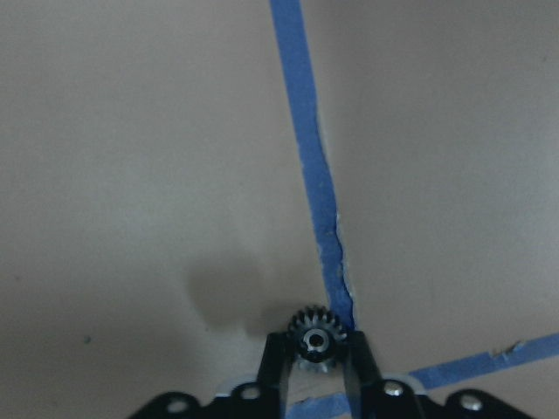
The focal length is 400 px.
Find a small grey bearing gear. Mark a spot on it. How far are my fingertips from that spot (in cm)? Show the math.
Where the fingertips would meet: pixel (313, 356), depth ≈ 16.0 cm
Small grey bearing gear: pixel (317, 332), depth ≈ 14.7 cm
Forward = object depth - fingertip depth = 14.7 - 16.0 = -1.3 cm
Right of the fingertips ≈ 0.1 cm
Down from the fingertips ≈ -1.3 cm
Distance = √(forward² + right² + down²) = √((-1.3)² + 0.1² + (-1.3)²) = 1.8 cm
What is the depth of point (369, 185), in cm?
14.6
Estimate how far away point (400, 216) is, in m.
0.150
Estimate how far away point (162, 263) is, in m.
0.145
